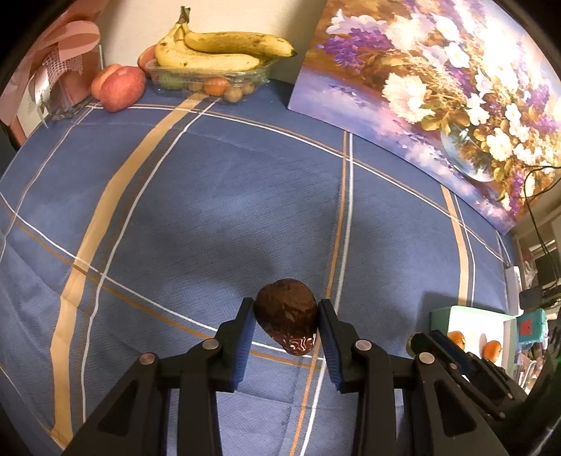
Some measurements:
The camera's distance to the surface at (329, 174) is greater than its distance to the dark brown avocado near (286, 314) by 11.8 cm.
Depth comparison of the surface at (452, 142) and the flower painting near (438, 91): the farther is the surface at (452, 142).
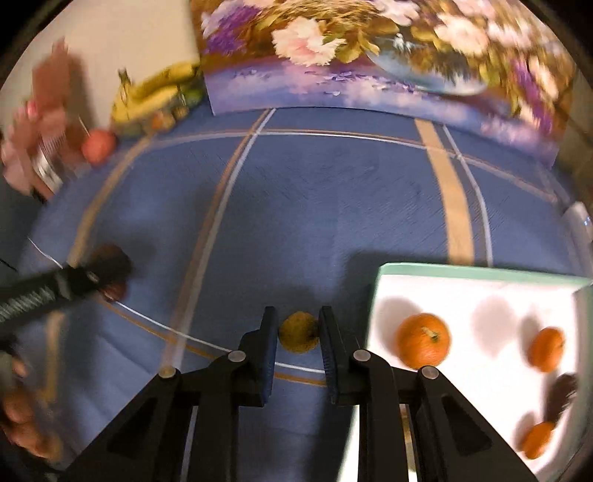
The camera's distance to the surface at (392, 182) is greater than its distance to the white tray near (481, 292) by 5.1 cm.
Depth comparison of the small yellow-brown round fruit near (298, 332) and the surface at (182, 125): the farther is the surface at (182, 125).
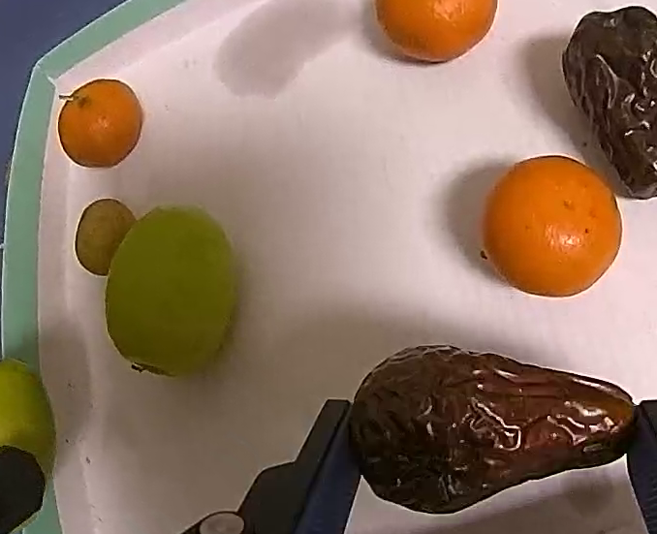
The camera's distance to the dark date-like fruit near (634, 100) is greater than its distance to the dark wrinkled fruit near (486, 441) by 3.1 cm.
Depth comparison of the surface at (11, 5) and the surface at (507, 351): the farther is the surface at (11, 5).
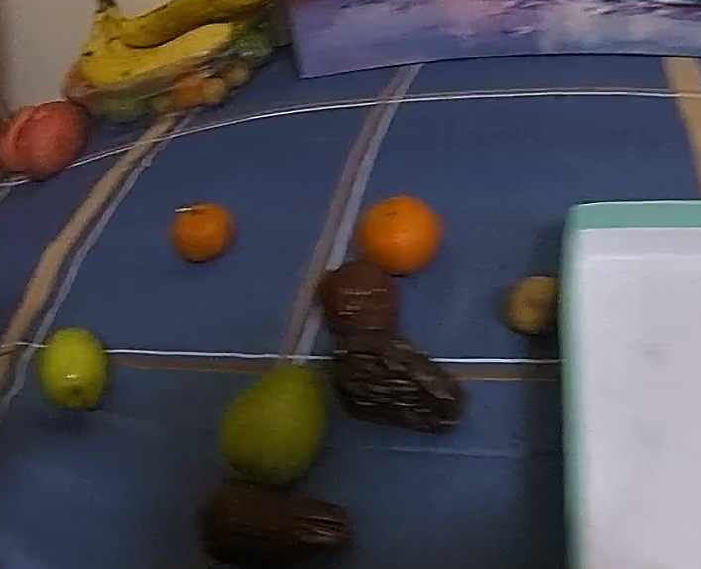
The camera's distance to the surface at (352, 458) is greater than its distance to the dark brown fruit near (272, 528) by 3.6 cm.
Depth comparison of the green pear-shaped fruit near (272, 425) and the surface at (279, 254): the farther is the surface at (279, 254).
